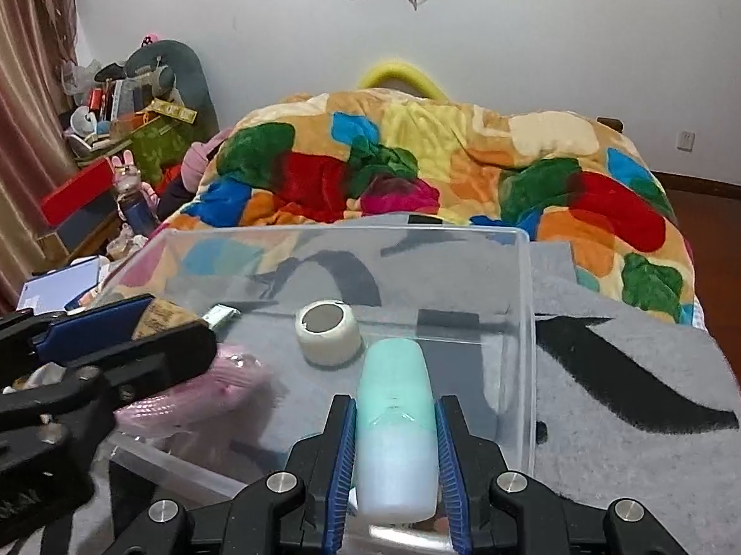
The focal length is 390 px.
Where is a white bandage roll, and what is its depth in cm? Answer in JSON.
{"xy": [326, 328], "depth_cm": 24.4}
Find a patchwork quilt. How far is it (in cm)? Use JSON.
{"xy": [351, 155], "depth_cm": 67.1}
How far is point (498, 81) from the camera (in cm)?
133.1
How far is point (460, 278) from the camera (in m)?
0.22
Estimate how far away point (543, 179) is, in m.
0.57
